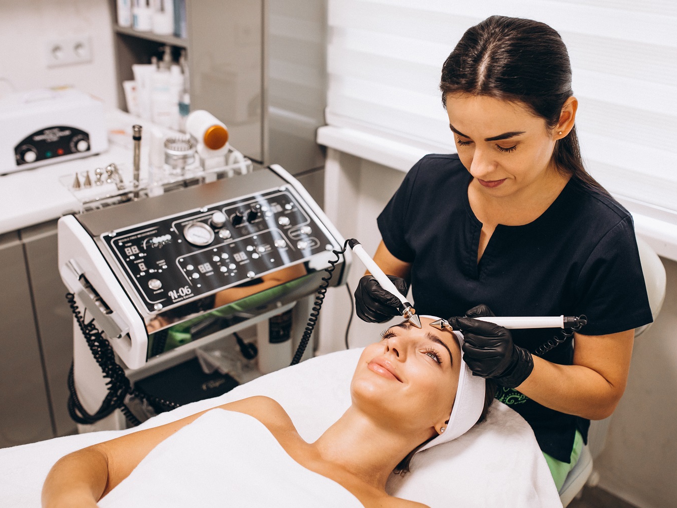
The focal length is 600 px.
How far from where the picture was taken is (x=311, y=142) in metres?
2.08

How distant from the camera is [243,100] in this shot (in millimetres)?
1915

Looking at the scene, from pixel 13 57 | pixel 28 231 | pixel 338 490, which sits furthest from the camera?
pixel 13 57

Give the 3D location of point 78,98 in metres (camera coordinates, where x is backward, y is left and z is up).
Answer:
(-1.96, 0.84, 0.50)

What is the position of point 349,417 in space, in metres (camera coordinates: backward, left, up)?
(-1.19, -0.02, -0.32)

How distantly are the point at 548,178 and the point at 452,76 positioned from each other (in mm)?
302

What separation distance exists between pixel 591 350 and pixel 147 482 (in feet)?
2.74

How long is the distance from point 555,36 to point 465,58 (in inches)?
6.1

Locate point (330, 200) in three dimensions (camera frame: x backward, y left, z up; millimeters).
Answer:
(-2193, 30, 193)

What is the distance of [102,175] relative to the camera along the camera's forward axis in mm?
1721

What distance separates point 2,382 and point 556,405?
1.52m

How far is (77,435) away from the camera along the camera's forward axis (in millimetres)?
1252

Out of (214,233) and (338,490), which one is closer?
(338,490)

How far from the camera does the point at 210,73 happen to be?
1948mm

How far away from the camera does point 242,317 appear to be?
56.8 inches

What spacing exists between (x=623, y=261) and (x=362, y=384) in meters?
0.54

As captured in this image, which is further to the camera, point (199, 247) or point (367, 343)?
point (367, 343)

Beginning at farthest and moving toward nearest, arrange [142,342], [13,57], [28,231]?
[13,57]
[28,231]
[142,342]

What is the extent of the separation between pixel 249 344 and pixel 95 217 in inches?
28.6

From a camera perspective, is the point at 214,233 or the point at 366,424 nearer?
the point at 366,424

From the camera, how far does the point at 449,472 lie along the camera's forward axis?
3.80 feet

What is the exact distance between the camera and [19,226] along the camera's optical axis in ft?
5.29

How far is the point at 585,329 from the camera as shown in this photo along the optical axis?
3.81ft
